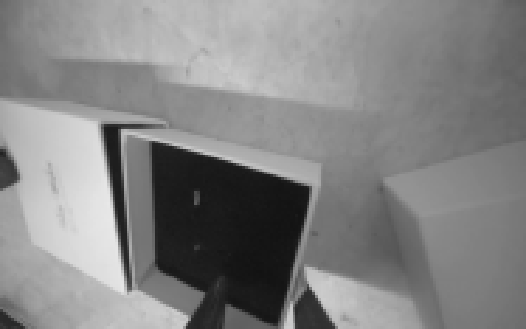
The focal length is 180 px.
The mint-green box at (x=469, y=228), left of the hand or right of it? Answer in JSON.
{"value": "right"}
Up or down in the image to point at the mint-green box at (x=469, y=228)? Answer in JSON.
{"value": "up"}
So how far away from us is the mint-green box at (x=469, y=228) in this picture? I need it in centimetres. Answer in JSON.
{"value_cm": 4.8}
